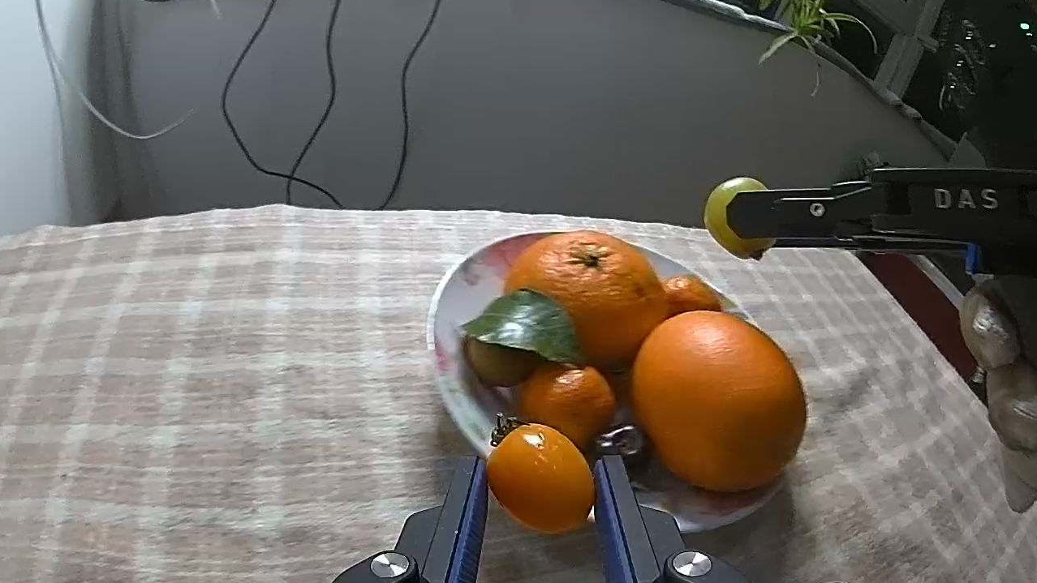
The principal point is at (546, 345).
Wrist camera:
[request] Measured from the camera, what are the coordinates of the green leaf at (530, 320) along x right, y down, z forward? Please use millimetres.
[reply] (-4, -8, 192)
